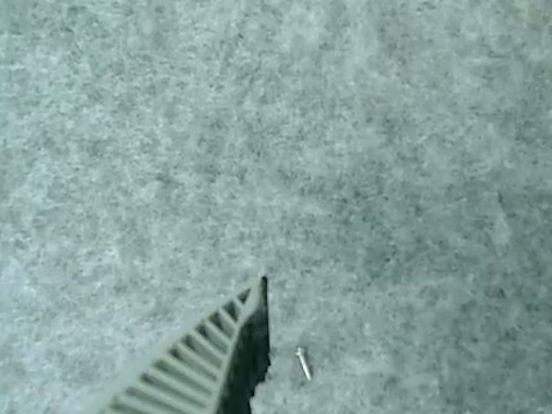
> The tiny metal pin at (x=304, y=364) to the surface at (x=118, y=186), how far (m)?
The distance is about 0.072 metres.
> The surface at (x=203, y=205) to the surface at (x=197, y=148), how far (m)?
The distance is about 0.016 metres.
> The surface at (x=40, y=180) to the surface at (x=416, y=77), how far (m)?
The distance is about 0.109 metres.
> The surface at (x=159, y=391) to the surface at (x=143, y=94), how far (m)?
The distance is about 0.095 metres.
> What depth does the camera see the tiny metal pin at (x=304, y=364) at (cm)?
16.4 centimetres, roughly.
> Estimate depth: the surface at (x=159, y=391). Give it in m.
It's roughly 0.093 metres from the lens.
